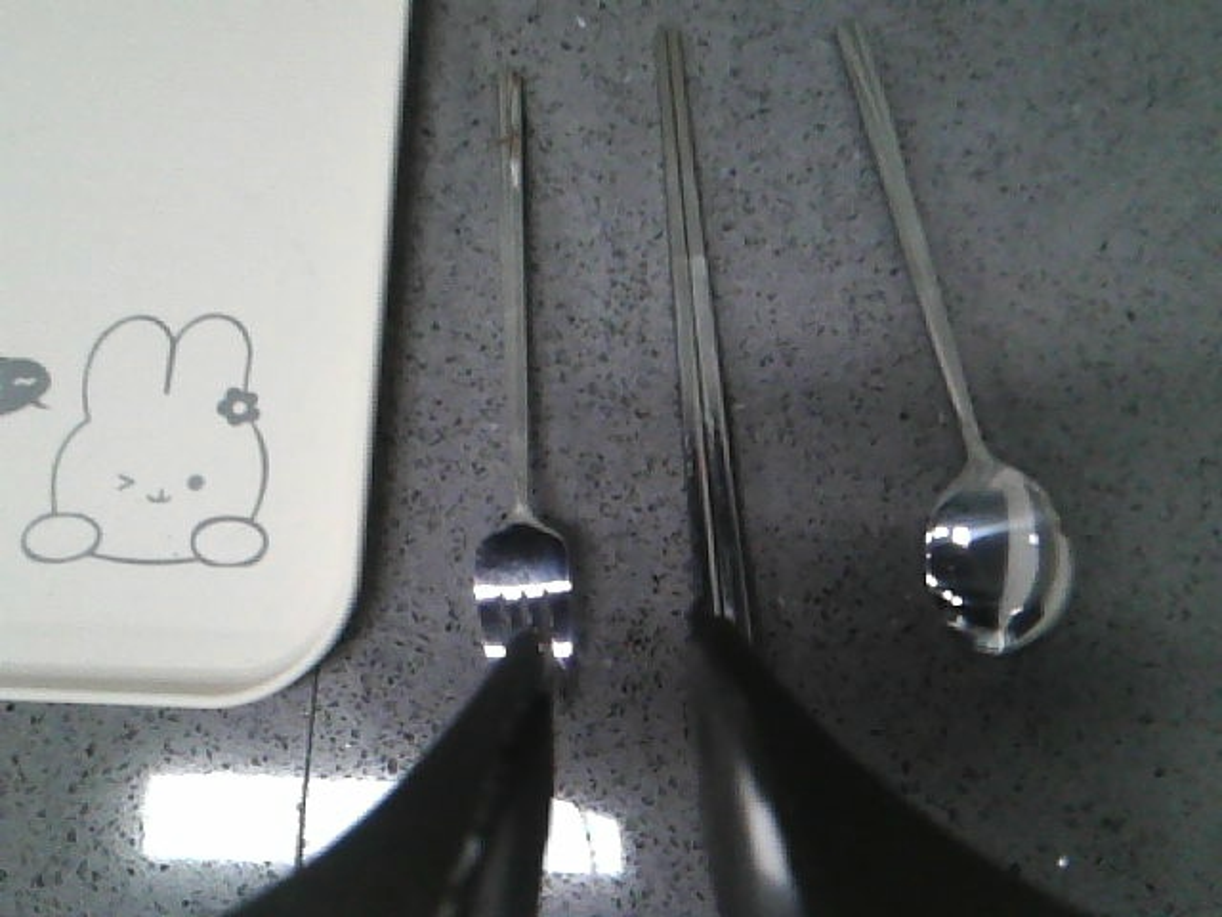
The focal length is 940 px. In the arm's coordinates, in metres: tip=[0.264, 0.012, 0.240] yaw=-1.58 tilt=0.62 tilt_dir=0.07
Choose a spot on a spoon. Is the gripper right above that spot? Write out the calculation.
Spoon: pixel (995, 545)
Spot straight below the gripper: (656, 688)
Offset right in the picture ≈ 0.087 m
Offset up in the picture ≈ 0.034 m
Picture right, in the arm's axes = (cos(yaw), sin(yaw)) = (cos(-1.58), sin(-1.58)) = (-0.009, -1.000)
Picture up, in the arm's axes = (-sin(yaw), cos(yaw)) = (1.000, -0.009)
Move = offset right × picture right + offset up × picture up = 0.087 × (-0.009, -1.000) + 0.034 × (1.000, -0.009) = (0.033, -0.087) m
Goal = tip + move = (0.264, 0.012) + (0.033, -0.087) = (0.297, -0.075) m
Length of the move = √(0.033² + (-0.087)²) = 0.093 m
Lined up (within 0.02 m)? 0.093 ≥ 0.02, so no
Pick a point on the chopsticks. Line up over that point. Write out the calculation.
Chopsticks: pixel (699, 383)
Spot straight below the gripper: (656, 688)
Offset right in the picture ≈ 0.014 m
Offset up in the picture ≈ 0.080 m
Picture right, in the arm's axes = (cos(yaw), sin(yaw)) = (cos(-1.58), sin(-1.58)) = (-0.009, -1.000)
Picture up, in the arm's axes = (-sin(yaw), cos(yaw)) = (1.000, -0.009)
Move = offset right × picture right + offset up × picture up = 0.014 × (-0.009, -1.000) + 0.080 × (1.000, -0.009) = (0.080, -0.015) m
Goal = tip + move = (0.264, 0.012) + (0.080, -0.015) = (0.344, -0.003) m
Length of the move = √(0.080² + (-0.015)²) = 0.081 m
Lined up before moving (within 0.02 m)? 0.081 ≥ 0.02, so no
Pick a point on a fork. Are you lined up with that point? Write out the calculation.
Fork: pixel (518, 459)
Spot straight below the gripper: (656, 688)
Offset right in the picture ≈ -0.036 m
Offset up in the picture ≈ 0.061 m
Picture right, in the arm's axes = (cos(yaw), sin(yaw)) = (cos(-1.58), sin(-1.58)) = (-0.009, -1.000)
Picture up, in the arm's axes = (-sin(yaw), cos(yaw)) = (1.000, -0.009)
Move = offset right × picture right + offset up × picture up = -0.036 × (-0.009, -1.000) + 0.061 × (1.000, -0.009) = (0.061, 0.035) m
Goal = tip + move = (0.264, 0.012) + (0.061, 0.035) = (0.325, 0.047) m
Length of the move = √(0.061² + 0.035²) = 0.070 m
Lined up (within 0.02 m)? 0.070 ≥ 0.02, so no
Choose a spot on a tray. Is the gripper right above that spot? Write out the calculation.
Tray: pixel (189, 285)
Spot straight below the gripper: (656, 688)
Offset right in the picture ≈ -0.130 m
Offset up in the picture ≈ 0.115 m
Picture right, in the arm's axes = (cos(yaw), sin(yaw)) = (cos(-1.58), sin(-1.58)) = (-0.009, -1.000)
Picture up, in the arm's axes = (-sin(yaw), cos(yaw)) = (1.000, -0.009)
Move = offset right × picture right + offset up × picture up = -0.130 × (-0.009, -1.000) + 0.115 × (1.000, -0.009) = (0.116, 0.129) m
Goal = tip + move = (0.264, 0.012) + (0.116, 0.129) = (0.380, 0.141) m
Length of the move = √(0.116² + 0.129²) = 0.173 m
Lined up (within 0.02 m)? 0.173 ≥ 0.02, so no
